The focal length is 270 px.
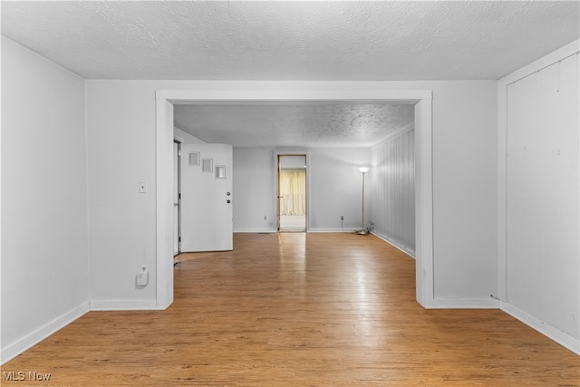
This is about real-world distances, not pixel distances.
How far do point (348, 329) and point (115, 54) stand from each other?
2.93m

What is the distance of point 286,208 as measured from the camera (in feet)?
40.6

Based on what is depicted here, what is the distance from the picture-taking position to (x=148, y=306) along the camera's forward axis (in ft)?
8.85

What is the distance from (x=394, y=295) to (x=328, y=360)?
58.1 inches

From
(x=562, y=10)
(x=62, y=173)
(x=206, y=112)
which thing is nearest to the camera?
(x=562, y=10)

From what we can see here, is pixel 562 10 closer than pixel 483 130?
Yes

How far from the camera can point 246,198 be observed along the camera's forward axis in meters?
7.57

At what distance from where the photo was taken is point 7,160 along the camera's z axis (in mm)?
1912

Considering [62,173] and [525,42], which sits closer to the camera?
[525,42]

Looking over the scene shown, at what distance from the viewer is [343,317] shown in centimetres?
249

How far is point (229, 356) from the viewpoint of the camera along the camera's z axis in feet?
6.28

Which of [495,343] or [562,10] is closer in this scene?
[562,10]

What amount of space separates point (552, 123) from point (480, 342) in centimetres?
181

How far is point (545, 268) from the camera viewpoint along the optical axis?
2.23 metres

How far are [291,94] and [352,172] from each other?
5.22 m

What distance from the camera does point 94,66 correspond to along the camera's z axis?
2375mm

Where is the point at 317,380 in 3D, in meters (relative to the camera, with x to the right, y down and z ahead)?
(0.17, 1.14, 1.66)

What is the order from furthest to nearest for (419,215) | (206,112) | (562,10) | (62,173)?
(206,112) → (419,215) → (62,173) → (562,10)

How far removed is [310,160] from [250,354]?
6.01 m

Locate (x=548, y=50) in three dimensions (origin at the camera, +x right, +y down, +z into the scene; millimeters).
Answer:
(2010, -1112, 2109)

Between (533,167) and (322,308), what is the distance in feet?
7.44

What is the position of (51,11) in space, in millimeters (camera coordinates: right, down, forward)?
(-1416, -1080, 1610)

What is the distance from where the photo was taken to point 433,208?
108 inches
